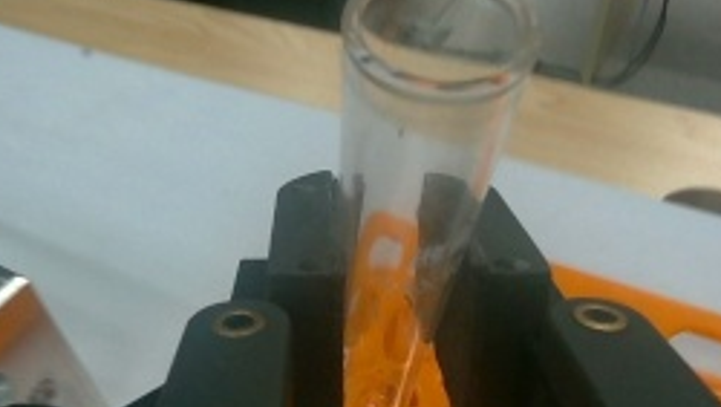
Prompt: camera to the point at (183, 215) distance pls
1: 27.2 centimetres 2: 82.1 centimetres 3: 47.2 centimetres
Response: 1

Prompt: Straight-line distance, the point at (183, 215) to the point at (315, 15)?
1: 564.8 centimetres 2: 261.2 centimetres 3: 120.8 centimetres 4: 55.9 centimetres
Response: 3

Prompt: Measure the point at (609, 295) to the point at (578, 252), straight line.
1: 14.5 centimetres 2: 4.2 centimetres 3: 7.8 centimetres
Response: 3

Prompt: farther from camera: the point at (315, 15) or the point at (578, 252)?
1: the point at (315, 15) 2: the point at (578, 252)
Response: 1

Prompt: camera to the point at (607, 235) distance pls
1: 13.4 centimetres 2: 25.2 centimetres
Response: 2

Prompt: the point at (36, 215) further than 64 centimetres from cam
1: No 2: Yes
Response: 1

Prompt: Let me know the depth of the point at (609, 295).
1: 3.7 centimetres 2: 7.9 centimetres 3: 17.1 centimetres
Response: 3

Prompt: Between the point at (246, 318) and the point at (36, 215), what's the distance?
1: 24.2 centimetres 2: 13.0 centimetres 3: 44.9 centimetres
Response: 1

